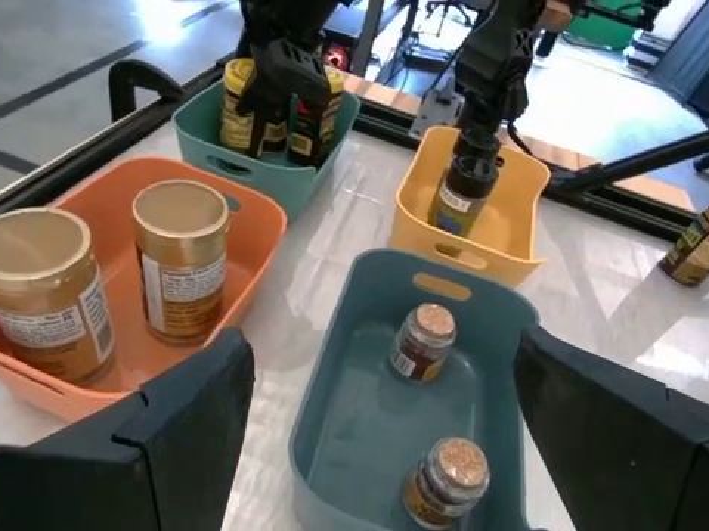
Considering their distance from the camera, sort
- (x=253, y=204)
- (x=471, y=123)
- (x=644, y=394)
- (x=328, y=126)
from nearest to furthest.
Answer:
(x=644, y=394) < (x=253, y=204) < (x=471, y=123) < (x=328, y=126)

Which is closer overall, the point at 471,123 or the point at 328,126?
the point at 471,123

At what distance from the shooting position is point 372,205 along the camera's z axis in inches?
21.60

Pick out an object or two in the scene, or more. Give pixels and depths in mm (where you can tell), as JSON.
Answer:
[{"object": "blue bin", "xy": [349, 319]}, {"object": "orange bin", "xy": [248, 221], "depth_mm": 393}]

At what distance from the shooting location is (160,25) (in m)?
2.87

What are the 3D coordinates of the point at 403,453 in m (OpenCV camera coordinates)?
(0.034, 0.131, 0.333)

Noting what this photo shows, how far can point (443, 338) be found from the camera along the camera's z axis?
1.131 feet

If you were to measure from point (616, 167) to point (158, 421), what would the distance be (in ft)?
2.20

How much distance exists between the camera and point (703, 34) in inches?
136.27

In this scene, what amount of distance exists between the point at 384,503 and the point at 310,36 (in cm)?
37.5

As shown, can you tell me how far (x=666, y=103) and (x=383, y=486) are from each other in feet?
14.11

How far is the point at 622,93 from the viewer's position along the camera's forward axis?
3572 millimetres

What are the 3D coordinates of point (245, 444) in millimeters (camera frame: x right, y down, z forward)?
(-72, 120, 314)

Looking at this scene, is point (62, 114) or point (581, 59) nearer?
point (62, 114)

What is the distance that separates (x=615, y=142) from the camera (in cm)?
286.7

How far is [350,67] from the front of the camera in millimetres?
2076

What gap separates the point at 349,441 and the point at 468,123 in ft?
0.98

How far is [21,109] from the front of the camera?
194.8 centimetres
